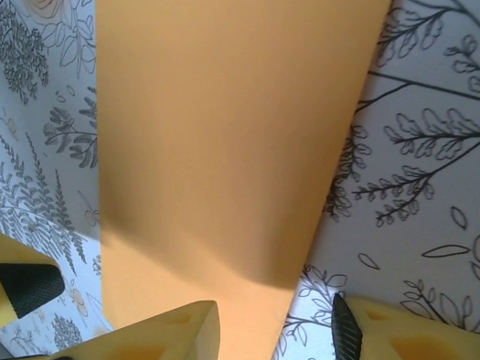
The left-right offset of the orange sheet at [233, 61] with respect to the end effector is 0.011 metres left.
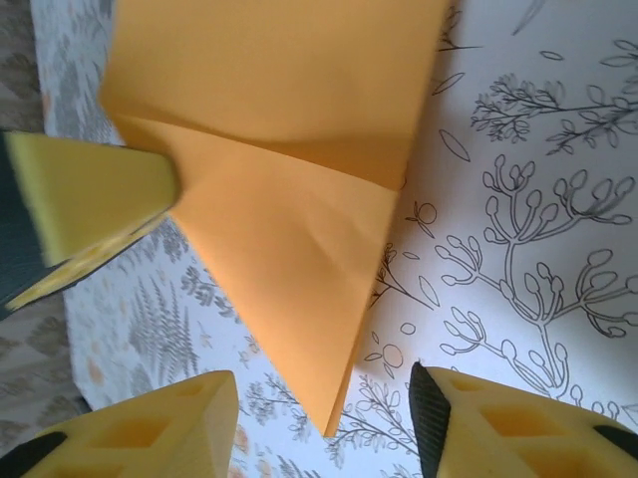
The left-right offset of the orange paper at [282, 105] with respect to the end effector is 0.013 metres left.
